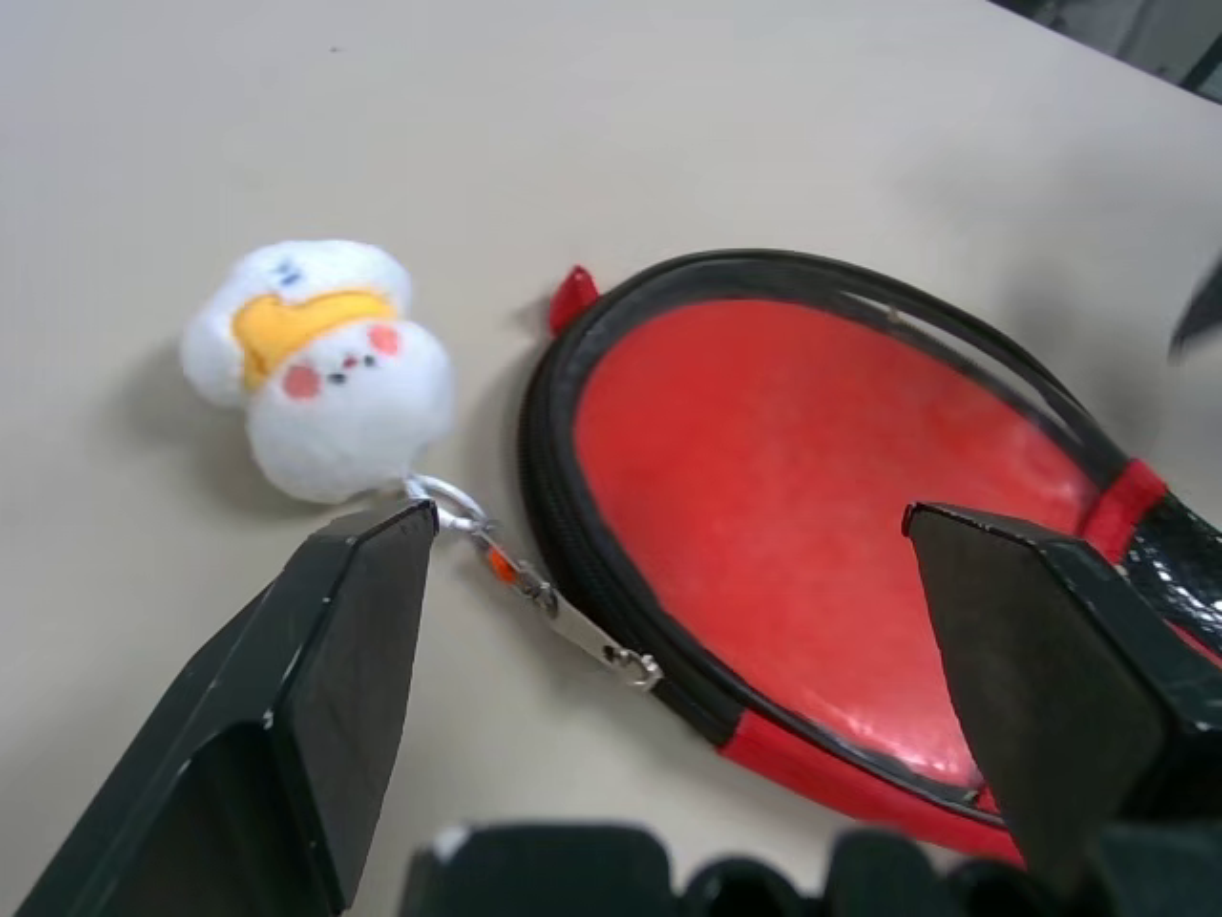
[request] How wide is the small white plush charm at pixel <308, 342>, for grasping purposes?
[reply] 6.2 cm
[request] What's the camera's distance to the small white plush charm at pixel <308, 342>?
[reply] 16.7 cm
